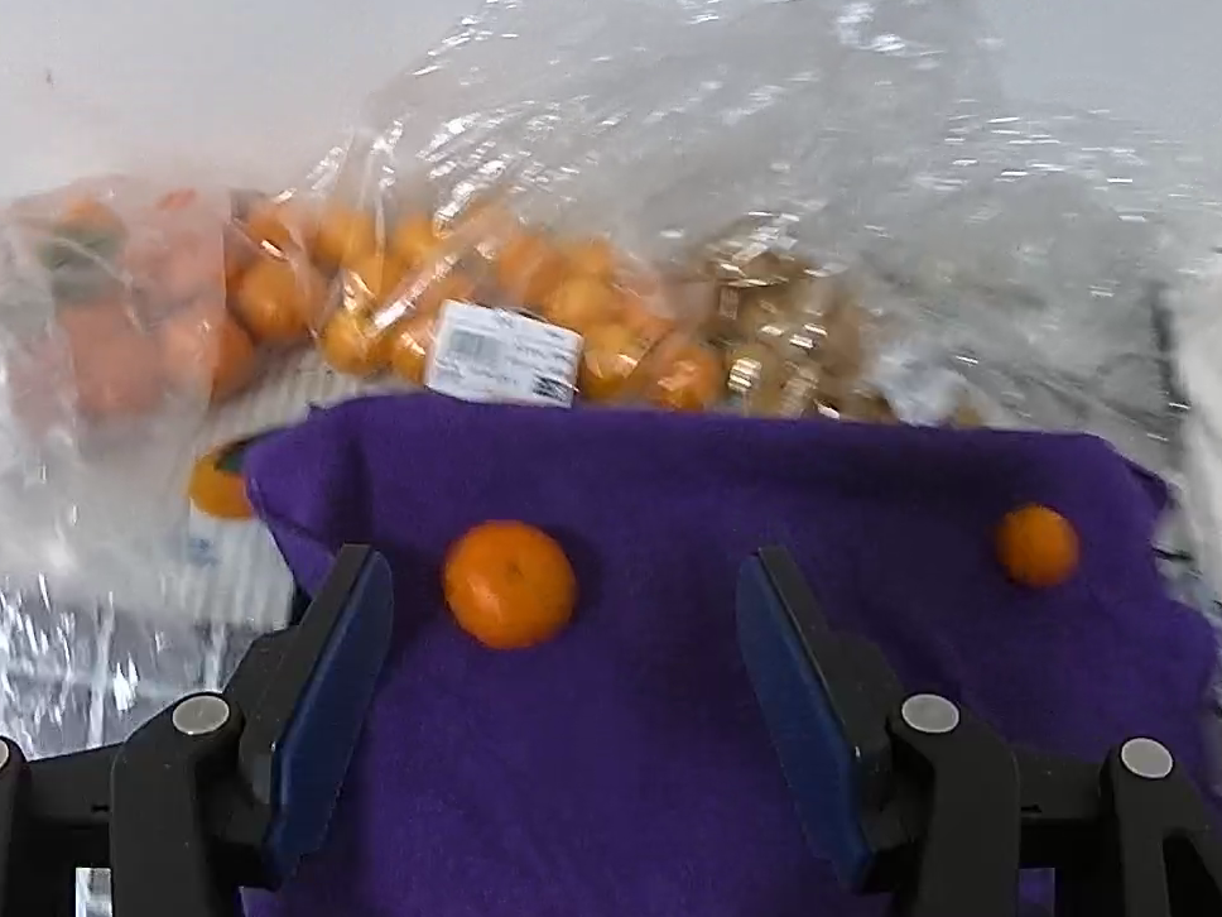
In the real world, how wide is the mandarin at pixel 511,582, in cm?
4 cm.

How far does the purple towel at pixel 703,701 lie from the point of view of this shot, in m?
0.24 m.

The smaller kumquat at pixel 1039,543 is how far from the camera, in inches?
10 in.

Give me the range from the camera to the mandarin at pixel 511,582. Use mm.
235 mm.

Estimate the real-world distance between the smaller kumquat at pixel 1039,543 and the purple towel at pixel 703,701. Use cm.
15 cm.

